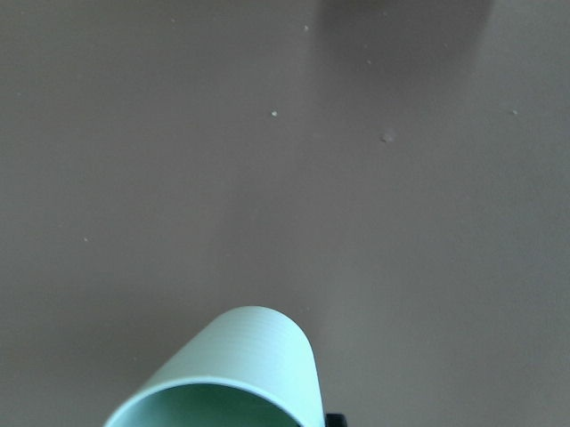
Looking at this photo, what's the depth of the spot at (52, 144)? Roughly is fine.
approx. 25 cm
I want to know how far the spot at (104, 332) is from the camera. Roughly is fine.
approx. 25 cm
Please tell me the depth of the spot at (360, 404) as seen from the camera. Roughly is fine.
approx. 21 cm
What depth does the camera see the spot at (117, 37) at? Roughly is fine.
approx. 23 cm
